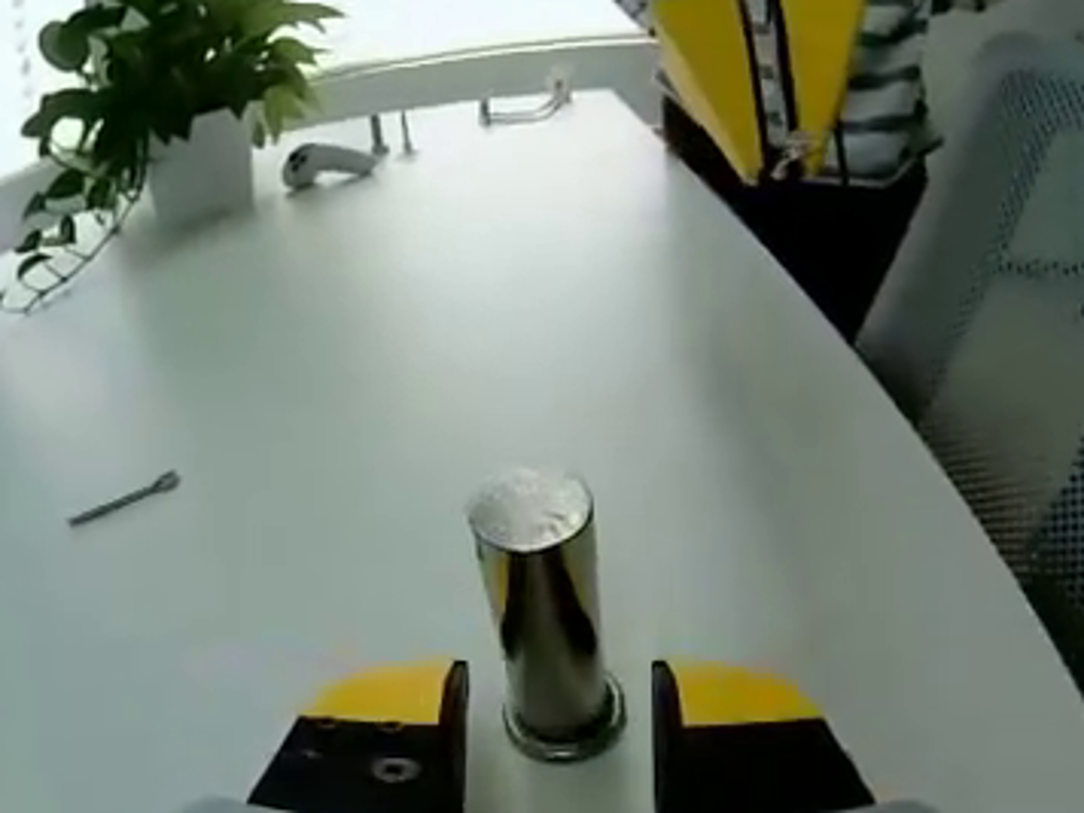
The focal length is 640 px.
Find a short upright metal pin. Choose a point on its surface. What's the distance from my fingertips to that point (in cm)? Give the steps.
Where the fingertips would meet: pixel (569, 680), depth ≈ 11.6 cm
Short upright metal pin: pixel (543, 604), depth ≈ 9.9 cm
Ahead = object depth - fingertip depth = 9.9 - 11.6 = -1.7 cm
Right of the fingertips ≈ -0.5 cm
Down from the fingertips ≈ -2.2 cm
Straight-line distance = sqrt(ahead^2 + right^2 + down^2) = sqrt((-1.7)^2 + (-0.5)^2 + (-2.2)^2) = 2.8 cm
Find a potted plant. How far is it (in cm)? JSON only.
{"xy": [168, 68], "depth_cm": 56.2}
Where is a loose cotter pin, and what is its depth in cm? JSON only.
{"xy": [123, 500], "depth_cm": 20.9}
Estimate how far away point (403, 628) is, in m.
0.156
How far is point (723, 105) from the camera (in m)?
0.123
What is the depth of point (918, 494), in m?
0.178
